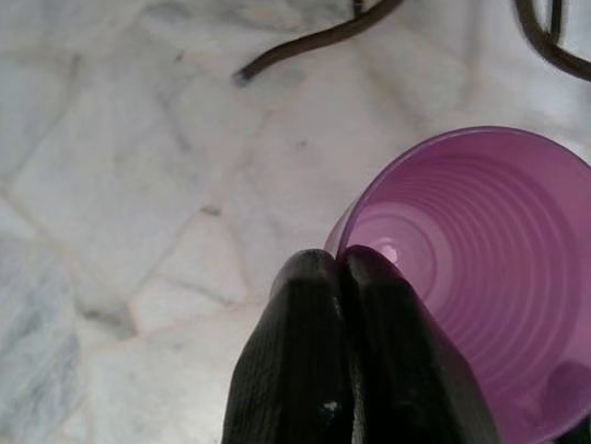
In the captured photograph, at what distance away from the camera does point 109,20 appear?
856 mm

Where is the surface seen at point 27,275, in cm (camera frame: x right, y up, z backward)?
(-46.5, -9.3, -77.6)

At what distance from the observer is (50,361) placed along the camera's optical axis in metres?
0.731

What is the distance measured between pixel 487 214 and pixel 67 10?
970mm

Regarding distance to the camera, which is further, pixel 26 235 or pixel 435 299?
pixel 26 235

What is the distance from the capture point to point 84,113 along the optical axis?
2.736ft

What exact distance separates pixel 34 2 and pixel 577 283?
1.055 meters

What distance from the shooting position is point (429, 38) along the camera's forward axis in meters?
0.757

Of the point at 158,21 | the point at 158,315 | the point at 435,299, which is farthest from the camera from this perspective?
the point at 158,21

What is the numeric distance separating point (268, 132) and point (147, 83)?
26.1cm

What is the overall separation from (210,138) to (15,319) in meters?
0.452

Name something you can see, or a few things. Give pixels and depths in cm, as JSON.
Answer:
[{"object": "pale marble floor", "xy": [80, 135], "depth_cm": 82.8}, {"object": "purple ribbed plastic cup", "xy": [508, 266], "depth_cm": 14.2}]

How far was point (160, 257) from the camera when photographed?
73.0 centimetres

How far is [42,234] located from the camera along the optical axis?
79.5 centimetres

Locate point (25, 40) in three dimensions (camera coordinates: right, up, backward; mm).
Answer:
(-520, 350, -871)

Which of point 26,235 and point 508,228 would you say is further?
point 26,235

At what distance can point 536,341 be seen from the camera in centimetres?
12.8

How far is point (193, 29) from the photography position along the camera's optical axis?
0.832 m
